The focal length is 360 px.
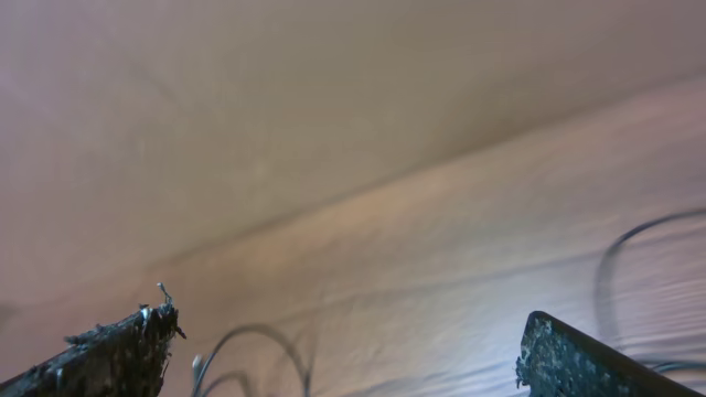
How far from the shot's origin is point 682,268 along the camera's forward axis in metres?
0.307

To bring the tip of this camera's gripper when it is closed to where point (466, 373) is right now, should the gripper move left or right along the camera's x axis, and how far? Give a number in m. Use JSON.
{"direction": "right", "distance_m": 0.114}

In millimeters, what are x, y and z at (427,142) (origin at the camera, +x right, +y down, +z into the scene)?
(100, -69, 459)

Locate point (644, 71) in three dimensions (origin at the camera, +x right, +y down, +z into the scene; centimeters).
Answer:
(31.3, -13.3, 37.6)

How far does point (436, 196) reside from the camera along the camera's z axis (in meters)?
0.463

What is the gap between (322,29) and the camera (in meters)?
0.338

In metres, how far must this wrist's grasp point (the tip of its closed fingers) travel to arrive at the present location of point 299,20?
0.312

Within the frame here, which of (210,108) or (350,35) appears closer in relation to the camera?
(350,35)

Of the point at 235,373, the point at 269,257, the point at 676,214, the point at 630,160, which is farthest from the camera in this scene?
the point at 269,257

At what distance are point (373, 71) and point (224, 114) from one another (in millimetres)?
180

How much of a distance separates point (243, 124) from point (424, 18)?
0.770 ft

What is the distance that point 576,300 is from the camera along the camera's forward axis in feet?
1.092

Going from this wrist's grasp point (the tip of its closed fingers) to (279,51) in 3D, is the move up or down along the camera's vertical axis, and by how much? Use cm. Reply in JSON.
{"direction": "up", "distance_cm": 18.0}

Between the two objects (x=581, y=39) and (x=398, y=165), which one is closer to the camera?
(x=581, y=39)

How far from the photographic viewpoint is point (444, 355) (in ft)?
1.195

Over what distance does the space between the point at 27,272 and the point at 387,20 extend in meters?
0.858

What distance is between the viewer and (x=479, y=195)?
1.425 feet

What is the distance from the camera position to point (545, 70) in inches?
14.79

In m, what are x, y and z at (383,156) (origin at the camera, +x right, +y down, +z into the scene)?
(0.045, -0.055, 0.479)

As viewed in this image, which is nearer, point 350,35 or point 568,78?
point 350,35

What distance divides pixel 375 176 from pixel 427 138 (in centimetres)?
9.7

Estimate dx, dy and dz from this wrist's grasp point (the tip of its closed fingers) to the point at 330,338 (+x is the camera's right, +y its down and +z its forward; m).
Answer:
(-0.023, 0.138, 0.342)

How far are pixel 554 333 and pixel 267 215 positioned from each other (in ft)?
1.753

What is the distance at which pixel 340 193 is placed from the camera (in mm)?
542

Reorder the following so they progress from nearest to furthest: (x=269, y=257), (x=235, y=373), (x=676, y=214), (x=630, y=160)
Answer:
(x=676, y=214) < (x=630, y=160) < (x=235, y=373) < (x=269, y=257)

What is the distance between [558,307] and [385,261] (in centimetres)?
19.3

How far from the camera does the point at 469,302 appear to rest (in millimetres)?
378
